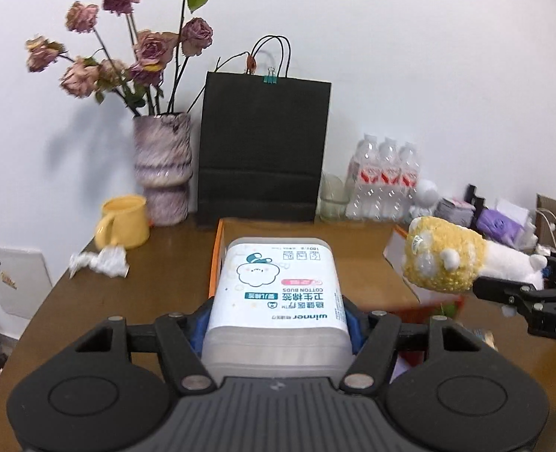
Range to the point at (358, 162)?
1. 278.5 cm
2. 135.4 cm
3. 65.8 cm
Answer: 3
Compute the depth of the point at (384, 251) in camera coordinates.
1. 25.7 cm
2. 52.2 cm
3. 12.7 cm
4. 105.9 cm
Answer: 2
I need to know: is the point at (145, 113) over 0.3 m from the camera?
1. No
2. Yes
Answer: 2
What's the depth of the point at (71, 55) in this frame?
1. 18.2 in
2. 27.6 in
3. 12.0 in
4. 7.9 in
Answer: 1
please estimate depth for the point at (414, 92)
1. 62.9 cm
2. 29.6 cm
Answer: 1
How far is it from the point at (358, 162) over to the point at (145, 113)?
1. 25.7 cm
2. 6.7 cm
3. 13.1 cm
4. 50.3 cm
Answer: 4
